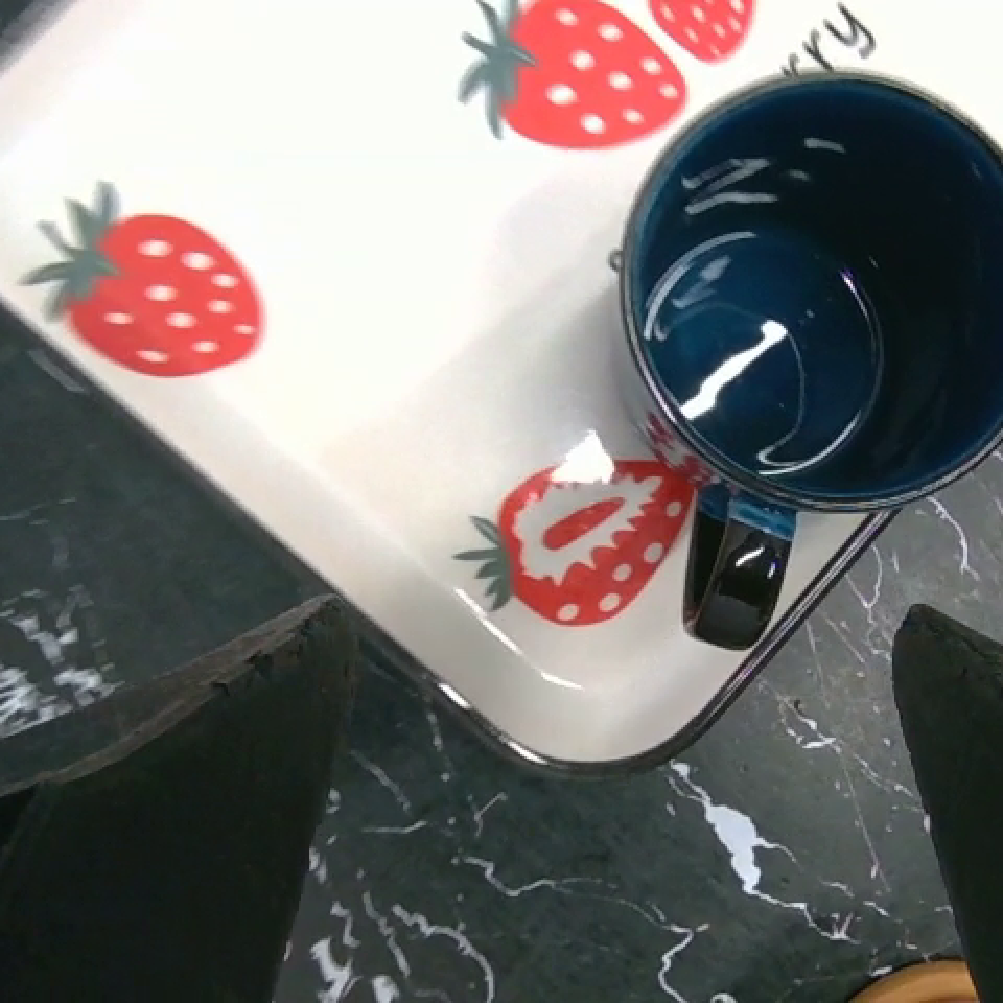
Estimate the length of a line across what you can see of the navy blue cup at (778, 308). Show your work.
True size: about 8.5 cm
Edges: (658, 160), (929, 494)
Size in pixels = sqrt((929 - 658)^2 + (494 - 160)^2) = 430 px
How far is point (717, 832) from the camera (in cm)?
26.6
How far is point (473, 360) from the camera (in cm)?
25.8
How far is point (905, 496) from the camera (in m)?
0.181
